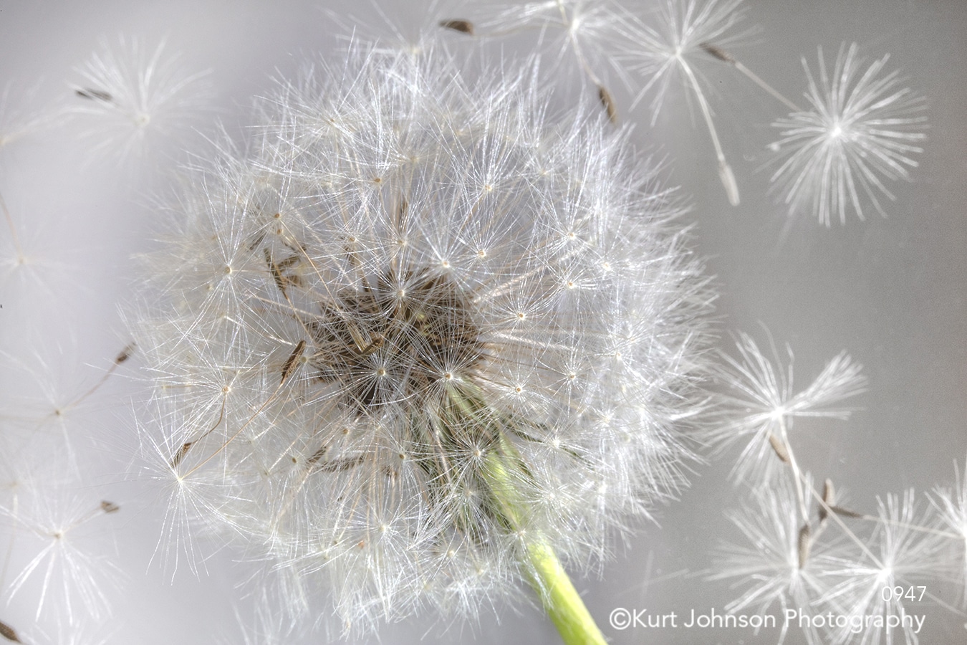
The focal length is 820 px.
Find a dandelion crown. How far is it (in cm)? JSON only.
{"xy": [422, 340], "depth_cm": 6.0}
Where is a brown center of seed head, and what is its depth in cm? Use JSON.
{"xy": [394, 340], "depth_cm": 6.0}
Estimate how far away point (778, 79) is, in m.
0.08
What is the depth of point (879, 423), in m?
0.07
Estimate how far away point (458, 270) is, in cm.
6.0
